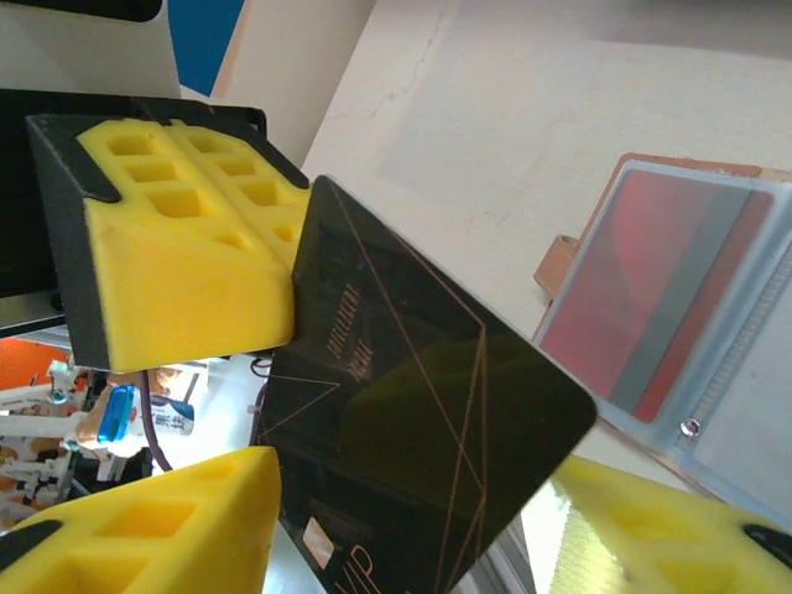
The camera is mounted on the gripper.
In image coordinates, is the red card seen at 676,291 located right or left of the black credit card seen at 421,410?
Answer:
Right
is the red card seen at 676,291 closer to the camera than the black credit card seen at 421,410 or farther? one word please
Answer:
Farther
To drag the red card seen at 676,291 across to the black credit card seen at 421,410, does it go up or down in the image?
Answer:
Down
